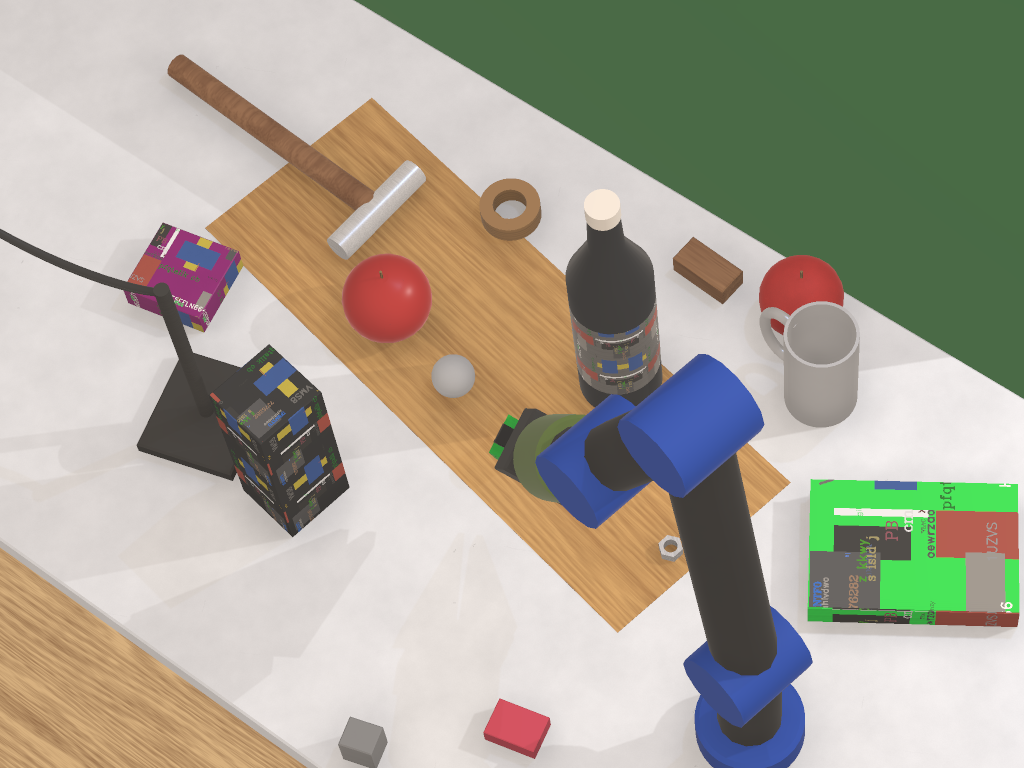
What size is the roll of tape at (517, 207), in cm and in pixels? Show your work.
Real size ≈ 5.7 cm
Endpoints: (480, 214), (540, 204)
Size in the image = sqrt((540 - 480)^2 + (214 - 204)^2) = 61 px
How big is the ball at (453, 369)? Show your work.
Real size ≈ 3.9 cm
Endpoints: (453, 354), (453, 397)
Size in the image = 397 - 354 = 43 px
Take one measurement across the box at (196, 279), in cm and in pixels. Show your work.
Real size ≈ 8.8 cm
Endpoints: (146, 250), (225, 296)
Size in the image = sqrt((225 - 146)^2 + (296 - 250)^2) = 91 px
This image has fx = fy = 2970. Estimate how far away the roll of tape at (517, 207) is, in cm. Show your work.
Depth = focal length * real size / size in the image = 2970 * 5.7 / 61 = 277.5 cm
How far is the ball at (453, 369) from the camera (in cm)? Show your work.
Depth = focal length * real size / size in the image = 2970 * 3.9 / 43 = 269.4 cm
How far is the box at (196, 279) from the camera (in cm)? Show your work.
Depth = focal length * real size / size in the image = 2970 * 8.8 / 91 = 287.2 cm
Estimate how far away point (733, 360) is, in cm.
270.4
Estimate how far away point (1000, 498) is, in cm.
258.4
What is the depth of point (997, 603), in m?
2.538
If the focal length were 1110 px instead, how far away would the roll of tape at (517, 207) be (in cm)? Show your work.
Depth = focal length * real size / size in the image = 1110 * 5.7 / 61 = 103.7 cm
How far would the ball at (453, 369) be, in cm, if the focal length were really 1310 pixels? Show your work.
Depth = focal length * real size / size in the image = 1310 * 3.9 / 43 = 118.8 cm
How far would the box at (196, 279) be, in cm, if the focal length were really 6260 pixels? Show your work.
Depth = focal length * real size / size in the image = 6260 * 8.8 / 91 = 605.4 cm
